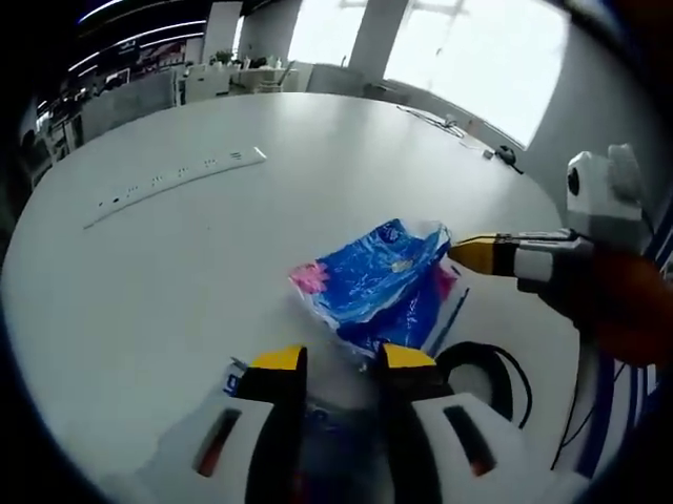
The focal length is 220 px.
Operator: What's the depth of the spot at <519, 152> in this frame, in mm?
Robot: 1363 mm
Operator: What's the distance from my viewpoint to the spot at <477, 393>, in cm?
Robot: 13.4 cm
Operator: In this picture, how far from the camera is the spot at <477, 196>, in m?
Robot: 0.409 m
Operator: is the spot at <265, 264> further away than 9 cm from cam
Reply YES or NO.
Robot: YES
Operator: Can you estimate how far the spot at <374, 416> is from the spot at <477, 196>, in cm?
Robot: 46.0 cm
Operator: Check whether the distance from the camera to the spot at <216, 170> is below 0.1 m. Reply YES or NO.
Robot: NO
